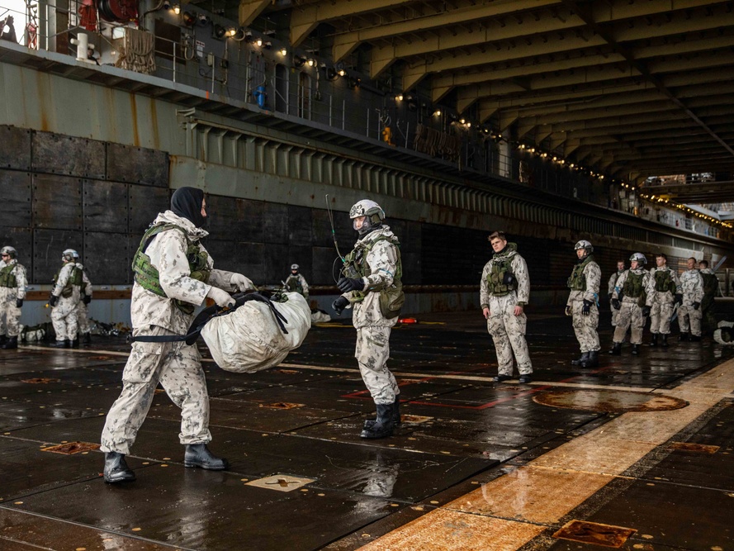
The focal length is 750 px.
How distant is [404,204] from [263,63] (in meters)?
8.42

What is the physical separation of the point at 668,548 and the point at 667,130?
36.7 m

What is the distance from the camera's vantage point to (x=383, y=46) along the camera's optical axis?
1097 inches

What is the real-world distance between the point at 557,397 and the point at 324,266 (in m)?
17.4

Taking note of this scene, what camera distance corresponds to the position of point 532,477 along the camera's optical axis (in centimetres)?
501

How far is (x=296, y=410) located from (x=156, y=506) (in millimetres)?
3356

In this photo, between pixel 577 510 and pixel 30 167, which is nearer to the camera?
pixel 577 510

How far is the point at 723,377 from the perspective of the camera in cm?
1034

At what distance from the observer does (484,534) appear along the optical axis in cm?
392

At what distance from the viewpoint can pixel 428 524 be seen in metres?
4.06

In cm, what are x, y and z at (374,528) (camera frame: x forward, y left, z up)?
(402, -4, -136)

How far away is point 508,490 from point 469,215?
29.7m

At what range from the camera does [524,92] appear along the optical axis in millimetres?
31421

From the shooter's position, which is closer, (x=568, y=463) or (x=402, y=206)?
(x=568, y=463)

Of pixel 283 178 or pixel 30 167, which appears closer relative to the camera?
pixel 30 167

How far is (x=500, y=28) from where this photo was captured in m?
24.5

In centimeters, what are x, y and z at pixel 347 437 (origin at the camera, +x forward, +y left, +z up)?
(640, 17, -139)

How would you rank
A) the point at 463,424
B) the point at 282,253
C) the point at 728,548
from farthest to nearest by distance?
the point at 282,253 → the point at 463,424 → the point at 728,548

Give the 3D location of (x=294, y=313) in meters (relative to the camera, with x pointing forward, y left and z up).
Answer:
(5.23, 0.51, -0.27)

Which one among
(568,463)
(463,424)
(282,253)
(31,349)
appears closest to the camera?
(568,463)

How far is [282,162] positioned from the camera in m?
24.2

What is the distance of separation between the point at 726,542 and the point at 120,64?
1850cm

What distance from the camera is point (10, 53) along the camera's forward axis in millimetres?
16702
